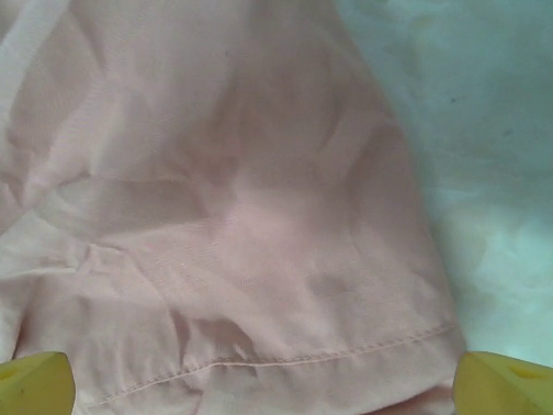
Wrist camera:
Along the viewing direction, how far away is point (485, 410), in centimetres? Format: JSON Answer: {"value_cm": 8.4}
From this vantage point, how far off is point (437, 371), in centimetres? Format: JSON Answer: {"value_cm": 14.7}
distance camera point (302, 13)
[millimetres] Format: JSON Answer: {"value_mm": 163}
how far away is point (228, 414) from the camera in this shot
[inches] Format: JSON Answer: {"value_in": 6.1}
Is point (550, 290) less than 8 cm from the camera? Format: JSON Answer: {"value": false}
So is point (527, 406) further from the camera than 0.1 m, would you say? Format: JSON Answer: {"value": false}
